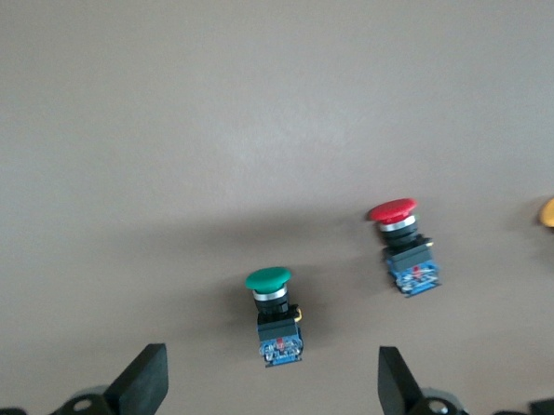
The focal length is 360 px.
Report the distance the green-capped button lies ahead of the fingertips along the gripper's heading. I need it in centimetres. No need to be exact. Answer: 14
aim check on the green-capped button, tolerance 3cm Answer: yes
